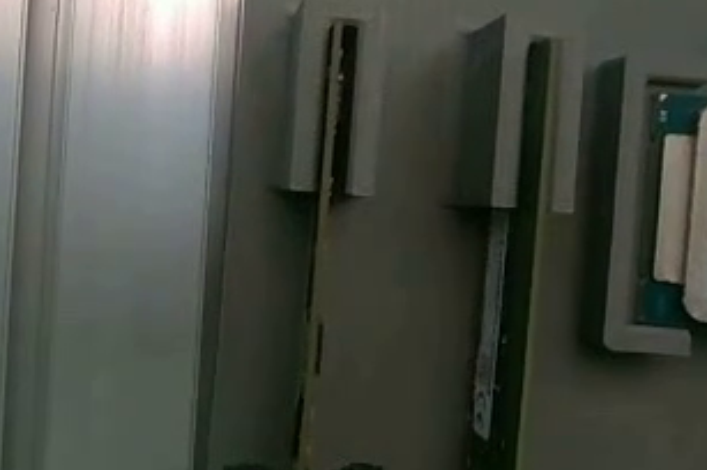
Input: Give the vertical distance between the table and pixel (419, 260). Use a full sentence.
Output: Measured up from the table, pixel (419, 260) is at 0.0 cm.
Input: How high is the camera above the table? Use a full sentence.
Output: The lens's height over the table is 18.4 cm.
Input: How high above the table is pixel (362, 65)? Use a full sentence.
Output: Relative to the table, the height of pixel (362, 65) is 2.2 cm.
